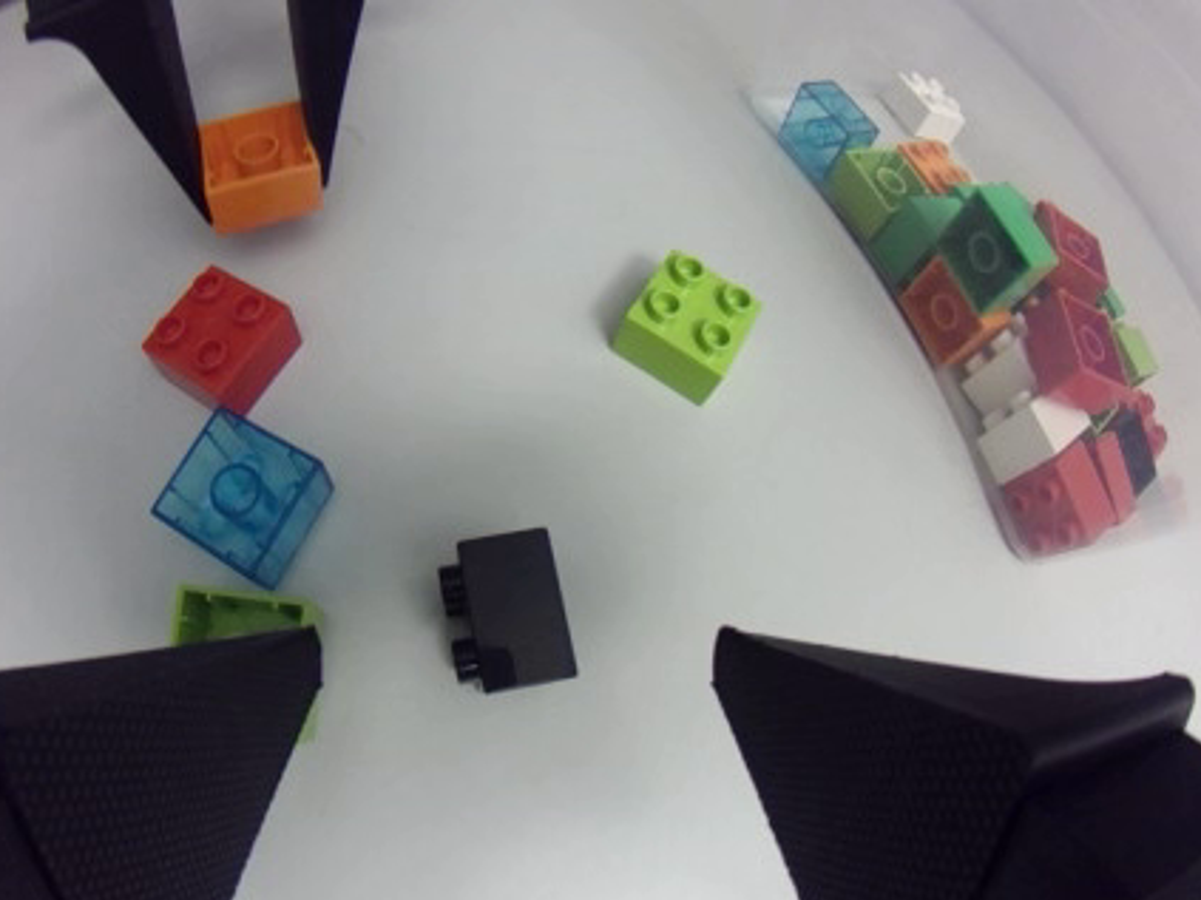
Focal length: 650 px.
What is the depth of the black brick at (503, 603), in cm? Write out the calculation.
Real size ≈ 3.1 cm
Endpoints: (492, 534), (518, 688)
Size in pixels = √((518 - 492)² + (688 - 534)²) = 156 px
Distance from the camera = focal length · real size / size in pixels = 650 · 3.1 / 156 = 12.9 cm
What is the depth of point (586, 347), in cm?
18.5
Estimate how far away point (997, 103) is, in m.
0.301
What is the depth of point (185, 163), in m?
0.138
